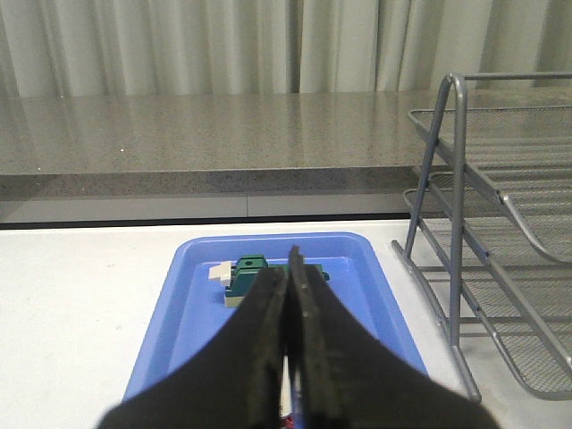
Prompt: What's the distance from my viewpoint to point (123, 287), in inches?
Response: Roughly 22.4 in from the viewpoint.

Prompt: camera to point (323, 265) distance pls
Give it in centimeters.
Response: Somewhere near 59.7 cm.

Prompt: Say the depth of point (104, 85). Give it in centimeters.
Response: I'd say 126.9 cm.

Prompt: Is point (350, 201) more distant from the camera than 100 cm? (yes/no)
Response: no

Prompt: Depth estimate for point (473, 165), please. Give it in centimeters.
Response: It's roughly 39.8 cm from the lens.

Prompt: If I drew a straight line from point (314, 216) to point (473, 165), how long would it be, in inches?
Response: 14.2 in

